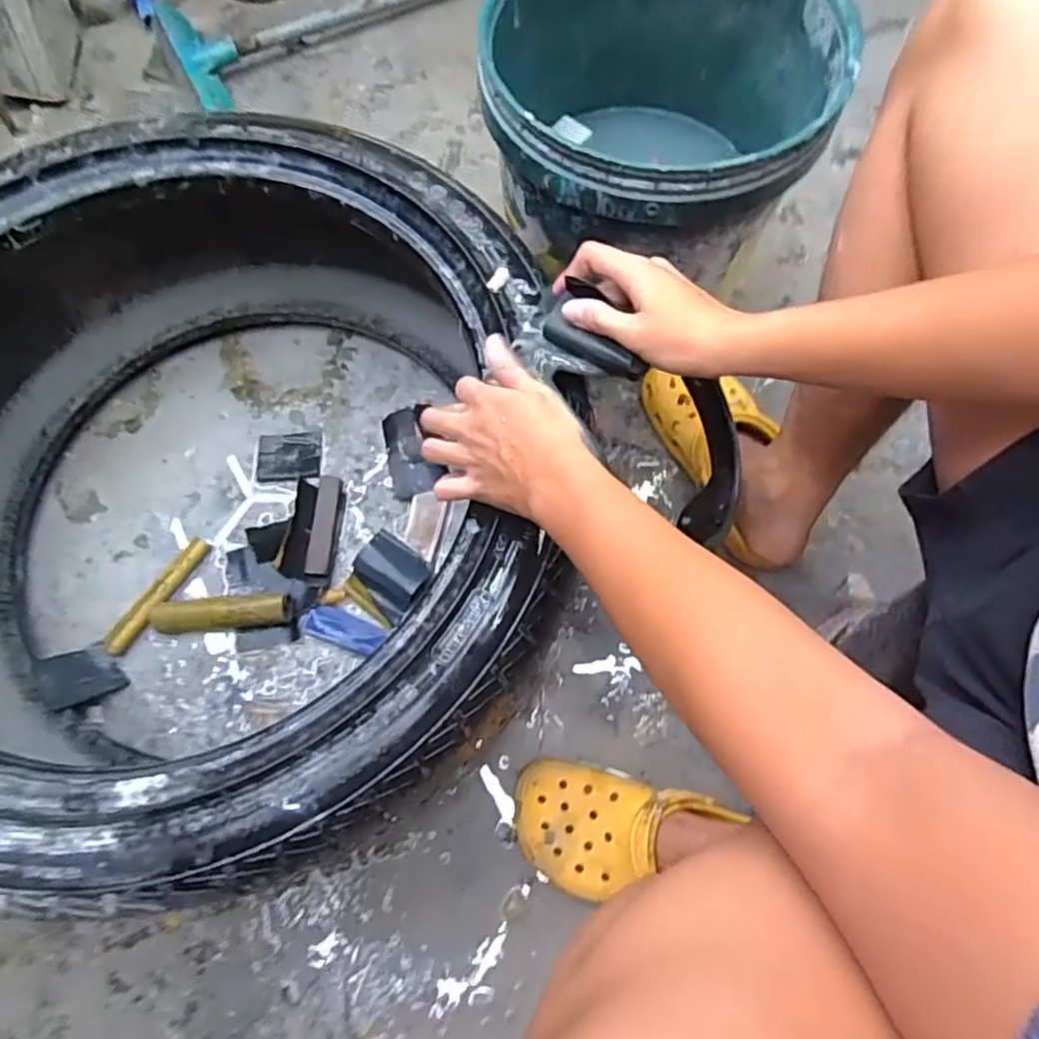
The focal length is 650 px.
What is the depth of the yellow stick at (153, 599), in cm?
70.3
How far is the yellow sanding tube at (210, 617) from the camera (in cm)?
68.9
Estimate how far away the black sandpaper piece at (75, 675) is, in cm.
66.2
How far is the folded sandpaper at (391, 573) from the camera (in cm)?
69.3
